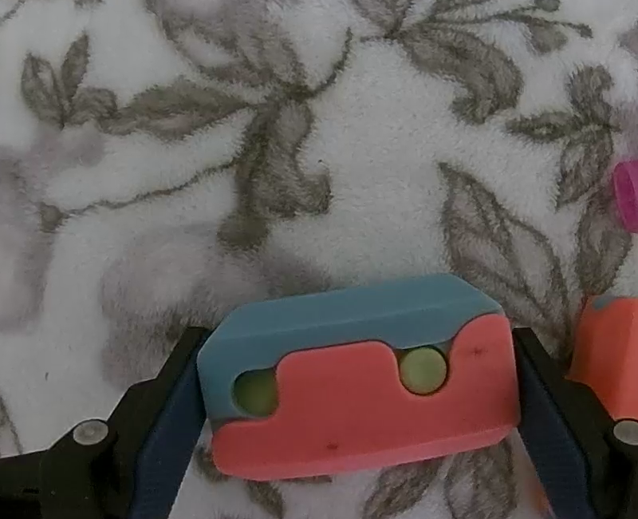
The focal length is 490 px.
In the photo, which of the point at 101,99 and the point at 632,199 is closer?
the point at 632,199

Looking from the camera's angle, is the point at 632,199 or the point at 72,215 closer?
the point at 632,199

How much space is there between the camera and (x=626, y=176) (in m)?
0.111

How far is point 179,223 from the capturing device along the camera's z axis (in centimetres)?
12.8

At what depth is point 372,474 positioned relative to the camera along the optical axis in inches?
4.78

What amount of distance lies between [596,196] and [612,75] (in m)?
0.038

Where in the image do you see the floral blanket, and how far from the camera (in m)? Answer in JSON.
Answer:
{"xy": [278, 20], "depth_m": 0.128}

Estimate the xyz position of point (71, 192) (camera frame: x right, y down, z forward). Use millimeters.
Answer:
(-74, -18, 132)

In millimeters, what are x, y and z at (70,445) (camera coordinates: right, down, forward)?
(-43, 32, 72)

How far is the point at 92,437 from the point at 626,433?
3.57 inches

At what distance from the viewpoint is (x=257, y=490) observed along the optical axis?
12.4 centimetres

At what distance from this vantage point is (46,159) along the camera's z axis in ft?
0.436

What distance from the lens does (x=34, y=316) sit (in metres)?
0.131

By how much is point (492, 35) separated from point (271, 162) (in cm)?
7.2

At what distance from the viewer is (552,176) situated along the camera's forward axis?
120 mm

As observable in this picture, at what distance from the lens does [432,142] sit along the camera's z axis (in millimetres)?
123

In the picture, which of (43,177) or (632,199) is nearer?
(632,199)

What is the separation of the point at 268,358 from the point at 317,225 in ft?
0.126
